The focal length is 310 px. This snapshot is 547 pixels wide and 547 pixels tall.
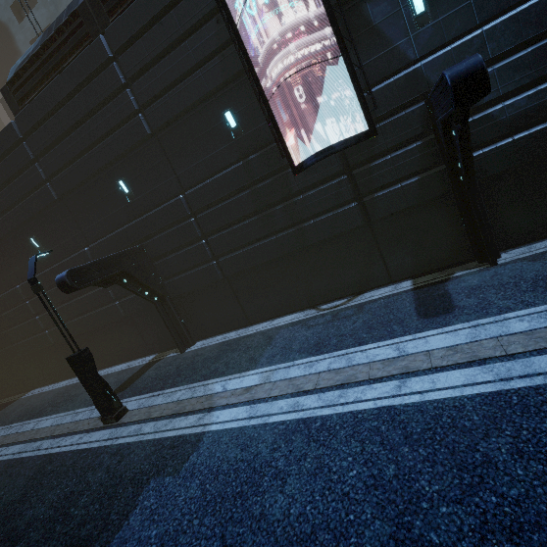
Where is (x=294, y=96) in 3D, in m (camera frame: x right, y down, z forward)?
(0.68, -5.58, 9.77)

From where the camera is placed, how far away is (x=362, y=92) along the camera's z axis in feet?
28.2

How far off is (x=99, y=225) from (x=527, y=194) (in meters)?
16.0

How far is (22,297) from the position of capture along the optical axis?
17.6 meters

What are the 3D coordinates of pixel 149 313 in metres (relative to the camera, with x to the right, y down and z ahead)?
(-5.80, 1.86, 15.08)

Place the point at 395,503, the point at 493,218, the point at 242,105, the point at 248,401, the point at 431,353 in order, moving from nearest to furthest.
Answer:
the point at 395,503, the point at 431,353, the point at 248,401, the point at 493,218, the point at 242,105

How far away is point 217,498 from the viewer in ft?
17.6

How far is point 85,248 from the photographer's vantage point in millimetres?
14844

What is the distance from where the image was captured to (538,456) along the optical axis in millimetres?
3666

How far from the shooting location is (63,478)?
27.4 ft

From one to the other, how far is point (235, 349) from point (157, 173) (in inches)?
293

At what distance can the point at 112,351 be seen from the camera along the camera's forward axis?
55.5 ft

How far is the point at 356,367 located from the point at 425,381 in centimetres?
166

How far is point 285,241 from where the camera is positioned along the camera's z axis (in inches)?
444

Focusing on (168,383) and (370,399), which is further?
(168,383)

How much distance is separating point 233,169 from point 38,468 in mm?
10932

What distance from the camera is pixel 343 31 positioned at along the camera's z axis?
8.76m

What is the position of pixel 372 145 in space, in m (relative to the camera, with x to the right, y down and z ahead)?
(3.02, -3.86, 9.28)

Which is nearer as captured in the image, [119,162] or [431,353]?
[431,353]

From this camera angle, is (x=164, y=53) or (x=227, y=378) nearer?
(x=227, y=378)

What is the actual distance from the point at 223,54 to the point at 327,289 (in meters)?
8.52

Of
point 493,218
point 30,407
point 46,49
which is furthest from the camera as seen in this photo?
point 30,407

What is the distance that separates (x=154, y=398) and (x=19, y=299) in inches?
491
